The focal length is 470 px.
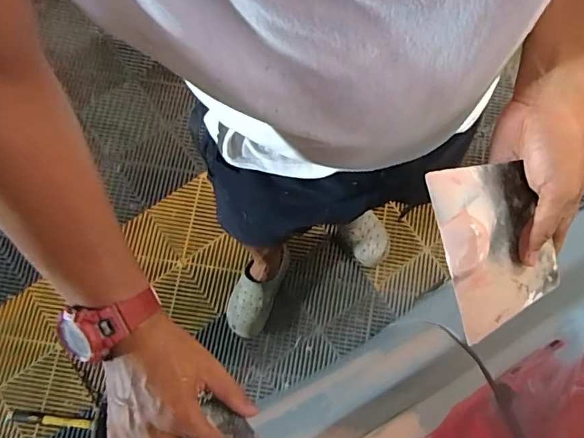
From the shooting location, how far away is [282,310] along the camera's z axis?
138.2 cm

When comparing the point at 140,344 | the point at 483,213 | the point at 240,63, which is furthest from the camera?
the point at 140,344

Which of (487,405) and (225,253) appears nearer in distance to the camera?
(487,405)

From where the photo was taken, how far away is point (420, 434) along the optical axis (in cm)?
40.7

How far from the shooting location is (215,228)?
145.0 cm

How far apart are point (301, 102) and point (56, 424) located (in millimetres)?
1318

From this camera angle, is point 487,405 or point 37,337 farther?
point 37,337

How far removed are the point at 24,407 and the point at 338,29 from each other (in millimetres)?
1407

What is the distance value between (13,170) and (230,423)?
0.28 meters

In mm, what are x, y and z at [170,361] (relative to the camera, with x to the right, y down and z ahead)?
(-103, 123, 408)

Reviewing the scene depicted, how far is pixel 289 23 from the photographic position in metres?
0.29

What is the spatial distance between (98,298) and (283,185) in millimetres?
302

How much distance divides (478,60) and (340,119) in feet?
0.36

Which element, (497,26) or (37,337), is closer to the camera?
(497,26)

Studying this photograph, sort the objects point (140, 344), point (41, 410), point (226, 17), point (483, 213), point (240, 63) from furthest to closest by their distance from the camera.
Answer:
point (41, 410), point (140, 344), point (483, 213), point (240, 63), point (226, 17)

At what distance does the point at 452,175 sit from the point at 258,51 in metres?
0.17

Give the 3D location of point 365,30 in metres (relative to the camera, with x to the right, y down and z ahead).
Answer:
(0.047, -0.119, 0.298)

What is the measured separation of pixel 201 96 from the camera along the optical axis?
50.1 centimetres

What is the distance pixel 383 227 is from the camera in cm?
135.7

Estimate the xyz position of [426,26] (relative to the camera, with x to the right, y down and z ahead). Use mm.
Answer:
(86, -122, 295)

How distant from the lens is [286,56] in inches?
12.61

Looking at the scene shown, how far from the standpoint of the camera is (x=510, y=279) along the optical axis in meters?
0.38

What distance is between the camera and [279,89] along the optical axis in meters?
0.35
